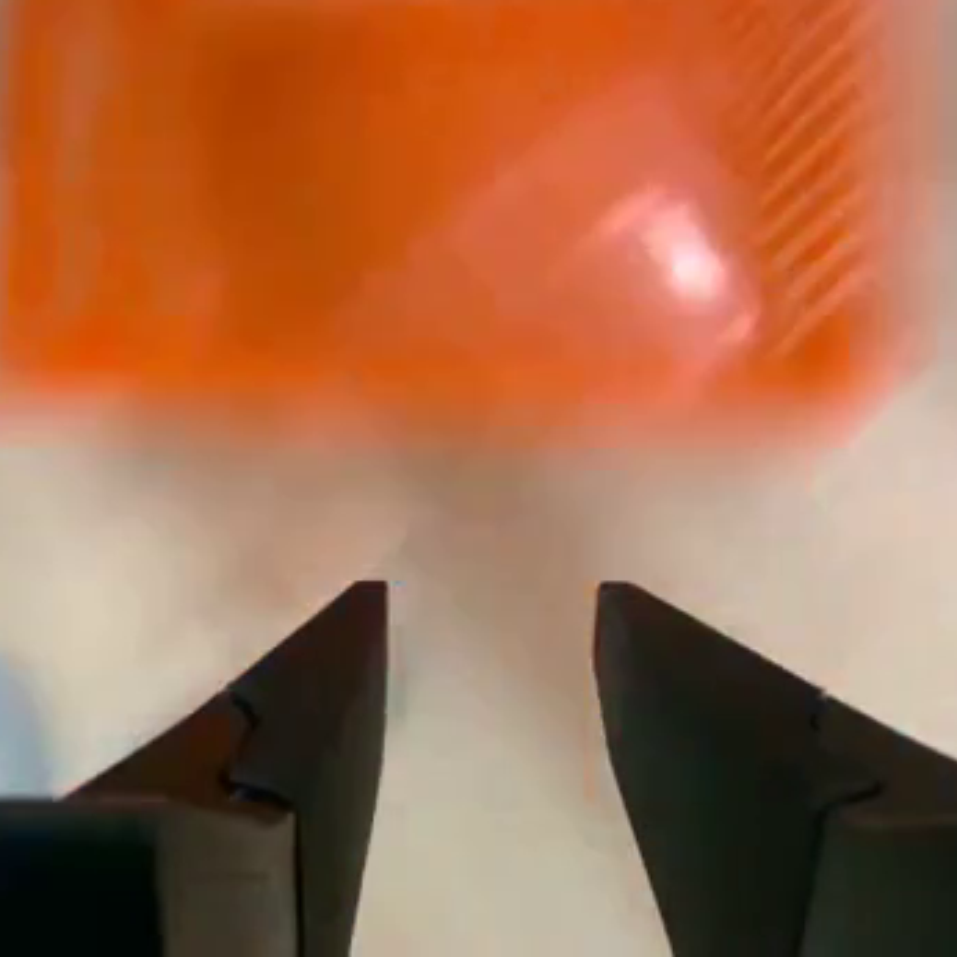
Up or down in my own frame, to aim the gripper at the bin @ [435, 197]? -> up
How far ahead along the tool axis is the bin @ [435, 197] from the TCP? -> 0.116 meters
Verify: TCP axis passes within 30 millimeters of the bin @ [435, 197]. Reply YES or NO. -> NO
